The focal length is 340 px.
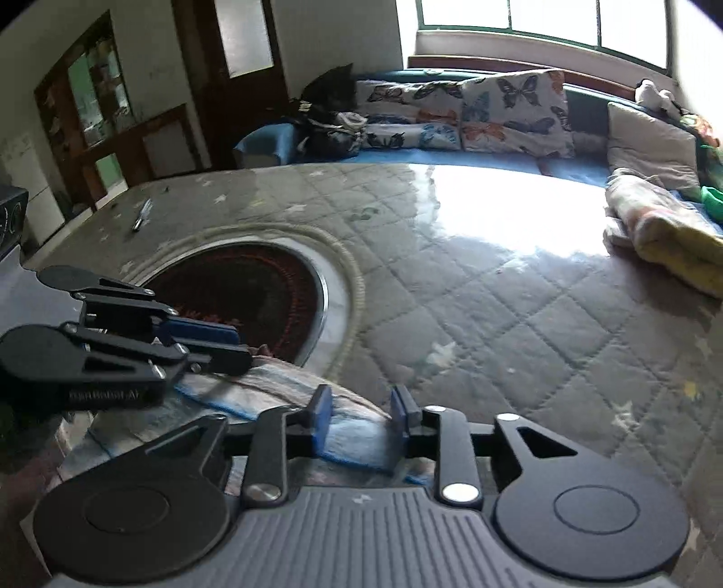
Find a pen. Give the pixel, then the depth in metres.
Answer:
(143,215), 0.465 metres

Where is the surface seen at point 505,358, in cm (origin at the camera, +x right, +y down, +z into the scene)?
(9.2, 2.9, 19.9)

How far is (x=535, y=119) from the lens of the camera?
1.30m

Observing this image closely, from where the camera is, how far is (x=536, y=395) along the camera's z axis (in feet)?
0.58

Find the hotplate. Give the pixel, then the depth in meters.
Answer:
[253, 290], 0.286 meters

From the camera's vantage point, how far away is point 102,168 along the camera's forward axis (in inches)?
122.10

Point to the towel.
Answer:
(357, 439)

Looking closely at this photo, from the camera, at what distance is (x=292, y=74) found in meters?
1.74

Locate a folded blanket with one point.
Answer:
(669, 235)

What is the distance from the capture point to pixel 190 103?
201.5 cm

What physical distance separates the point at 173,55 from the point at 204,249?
2.71 meters

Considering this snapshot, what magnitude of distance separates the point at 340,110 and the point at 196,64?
1.48 metres

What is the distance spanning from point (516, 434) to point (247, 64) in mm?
3055

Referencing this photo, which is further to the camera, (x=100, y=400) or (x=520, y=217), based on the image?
(x=520, y=217)

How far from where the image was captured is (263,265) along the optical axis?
312mm

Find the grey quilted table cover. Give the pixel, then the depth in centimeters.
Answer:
(497, 326), 22.0 centimeters

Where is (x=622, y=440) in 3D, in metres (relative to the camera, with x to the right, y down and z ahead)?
(0.153, 0.075, 0.141)

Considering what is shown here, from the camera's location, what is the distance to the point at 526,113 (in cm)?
130.3

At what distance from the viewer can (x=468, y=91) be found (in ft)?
4.45

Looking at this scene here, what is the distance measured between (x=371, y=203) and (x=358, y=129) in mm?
1292

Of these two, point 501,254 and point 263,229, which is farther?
point 263,229
